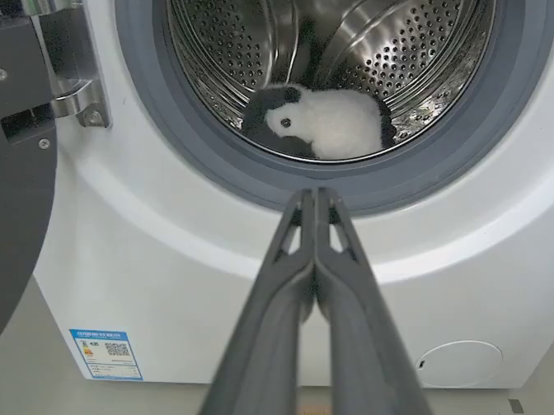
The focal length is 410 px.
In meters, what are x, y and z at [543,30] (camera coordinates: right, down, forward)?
(0.202, -0.135, 0.275)

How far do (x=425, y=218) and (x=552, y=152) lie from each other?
132mm

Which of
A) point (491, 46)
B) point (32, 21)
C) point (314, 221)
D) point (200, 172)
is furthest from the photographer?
point (200, 172)

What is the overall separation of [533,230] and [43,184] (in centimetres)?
42.9

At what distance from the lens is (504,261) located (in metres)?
0.40

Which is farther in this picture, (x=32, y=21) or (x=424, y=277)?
(x=424, y=277)

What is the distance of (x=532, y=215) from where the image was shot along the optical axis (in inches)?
14.24

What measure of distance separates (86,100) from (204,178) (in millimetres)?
116

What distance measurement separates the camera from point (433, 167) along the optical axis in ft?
1.19

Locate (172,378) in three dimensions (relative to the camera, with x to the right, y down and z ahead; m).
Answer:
(-0.138, 0.228, 0.573)

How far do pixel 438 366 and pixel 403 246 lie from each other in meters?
0.21

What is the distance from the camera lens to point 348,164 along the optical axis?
452 mm

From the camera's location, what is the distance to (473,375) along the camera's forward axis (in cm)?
53.4

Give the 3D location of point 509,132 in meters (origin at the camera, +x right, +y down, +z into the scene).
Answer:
(0.206, -0.067, 0.335)

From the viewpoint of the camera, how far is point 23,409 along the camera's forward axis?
0.59 meters

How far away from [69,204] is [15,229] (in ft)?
0.28

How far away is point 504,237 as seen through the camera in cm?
37.9

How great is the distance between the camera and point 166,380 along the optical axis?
57.7 centimetres

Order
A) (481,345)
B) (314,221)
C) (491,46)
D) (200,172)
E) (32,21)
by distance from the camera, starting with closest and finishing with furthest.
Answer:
1. (314,221)
2. (32,21)
3. (491,46)
4. (200,172)
5. (481,345)

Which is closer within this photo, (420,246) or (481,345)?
(420,246)

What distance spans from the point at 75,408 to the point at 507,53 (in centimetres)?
66.7

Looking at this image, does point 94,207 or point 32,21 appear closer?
point 32,21

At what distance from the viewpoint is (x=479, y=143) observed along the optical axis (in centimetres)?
34.0
